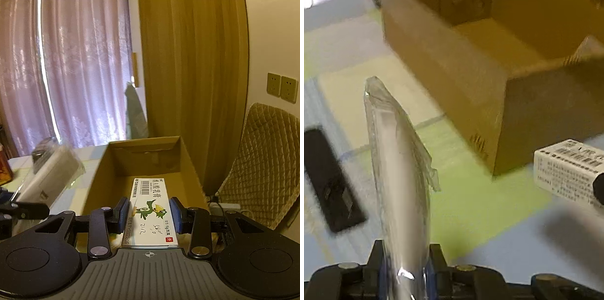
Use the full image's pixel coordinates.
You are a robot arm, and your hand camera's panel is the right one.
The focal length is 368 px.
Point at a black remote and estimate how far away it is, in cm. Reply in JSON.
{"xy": [330, 179], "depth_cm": 37.7}
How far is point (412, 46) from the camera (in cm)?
46.9
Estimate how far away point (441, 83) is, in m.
0.422
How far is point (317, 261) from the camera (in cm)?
32.0
